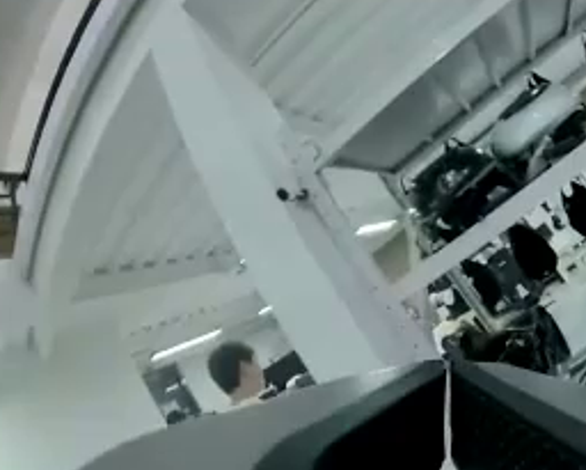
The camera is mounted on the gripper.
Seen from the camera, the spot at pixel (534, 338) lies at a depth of 65 cm.
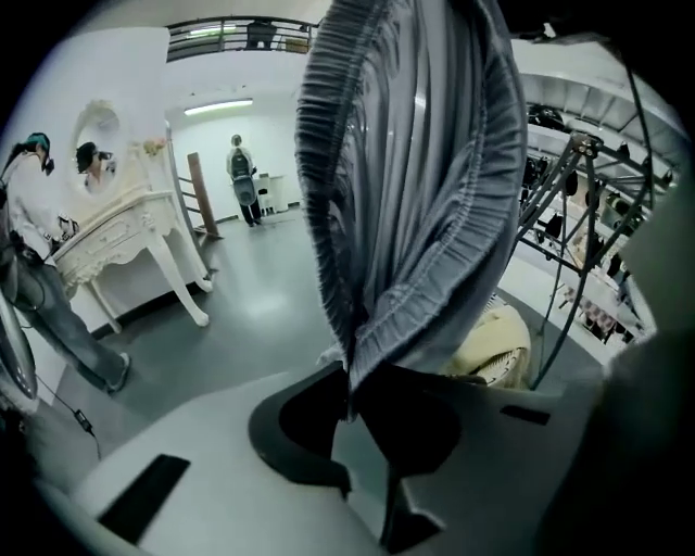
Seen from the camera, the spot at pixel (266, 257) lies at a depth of 144 cm.
